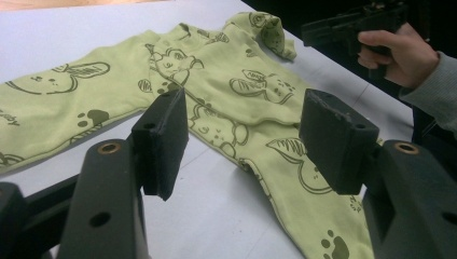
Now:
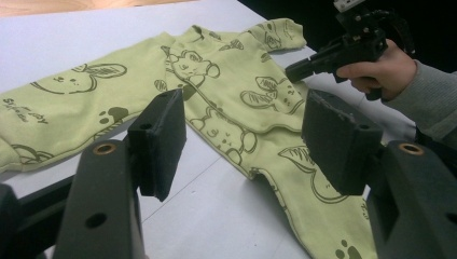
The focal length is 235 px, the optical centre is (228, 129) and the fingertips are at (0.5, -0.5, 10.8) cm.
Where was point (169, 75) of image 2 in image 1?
[153, 73]
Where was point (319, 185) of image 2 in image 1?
[306, 175]
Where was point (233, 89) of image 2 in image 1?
[219, 83]
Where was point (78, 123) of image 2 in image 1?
[53, 125]
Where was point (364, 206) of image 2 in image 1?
[355, 200]
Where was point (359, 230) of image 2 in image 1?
[346, 220]
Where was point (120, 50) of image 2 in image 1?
[102, 48]
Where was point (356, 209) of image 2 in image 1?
[343, 201]
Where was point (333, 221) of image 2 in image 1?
[320, 211]
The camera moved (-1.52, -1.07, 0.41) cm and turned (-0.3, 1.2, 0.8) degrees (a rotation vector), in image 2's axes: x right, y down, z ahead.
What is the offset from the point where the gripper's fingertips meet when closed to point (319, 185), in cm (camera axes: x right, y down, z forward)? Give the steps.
In image 1: (306, 175)
Lens distortion: small
Corrected for the turn = (306, 175) rotated by (0.3, -1.2, -0.8) degrees = (301, 172)
Shift in x = 301 − 319 = -18 px
Pixels from centre = 301 − 228 = 73 px
Depth = (focal length × move right − pixels from centre × move ahead) ÷ shift = (235 × (-1.52) − 73 × 0.41) ÷ (-18) = (-357.2 − 29.93) ÷ (-18) = -387.13 ÷ (-18) = 21.5 cm
Right of the camera = (x − centre x) × depth ÷ focal length = (319 − 228) × 21.5 ÷ 235 = 8.3 cm
Down from the camera = (y − centre y) × depth ÷ focal length = (185 − 129) × 21.5 ÷ 235 = 5.1 cm
From the fingertips = (right, down, depth) − fingertips = (8.3, 5.1, 21.5) − (0.5, -0.5, 10.8) = (7.8, 5.6, 10.7) cm
Between the fingers? no
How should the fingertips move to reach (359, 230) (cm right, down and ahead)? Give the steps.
In image 1: (346, 220)
Lens distortion: small
Corrected for the turn = (346, 220) rotated by (0.3, -1.2, -0.8) degrees = (341, 216)
Shift in x = 341 − 359 = -18 px
Pixels from centre = 341 − 228 = 113 px
Depth = (focal length × move right − pixels from centre × move ahead) ÷ shift = (235 × (-1.52) − 113 × 0.41) ÷ (-18) = (-357.2 − 46.33) ÷ (-18) = -403.53 ÷ (-18) = 22.4 cm
Right of the camera = (x − centre x) × depth ÷ focal length = (359 − 228) × 22.4 ÷ 235 = 12.5 cm
Down from the camera = (y − centre y) × depth ÷ focal length = (230 − 129) × 22.4 ÷ 235 = 9.6 cm
From the fingertips = (right, down, depth) − fingertips = (12.5, 9.6, 22.4) − (0.5, -0.5, 10.8) = (12.0, 10.1, 11.6) cm
Between the fingers? no
